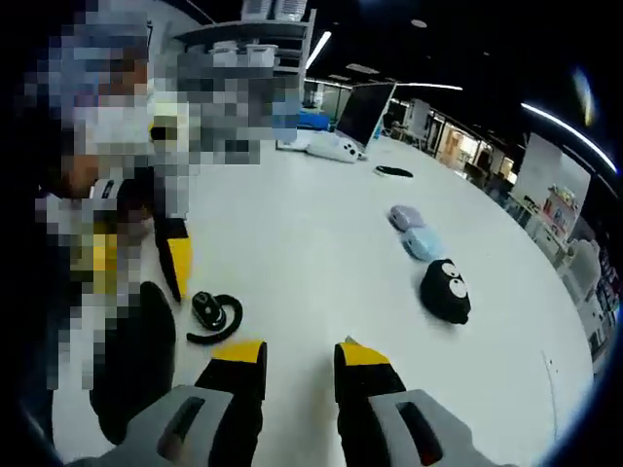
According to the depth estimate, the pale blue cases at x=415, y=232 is 9.1 inches from the camera.
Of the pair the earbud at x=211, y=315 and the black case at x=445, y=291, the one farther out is the black case.
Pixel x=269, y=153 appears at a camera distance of 18.7 inches.
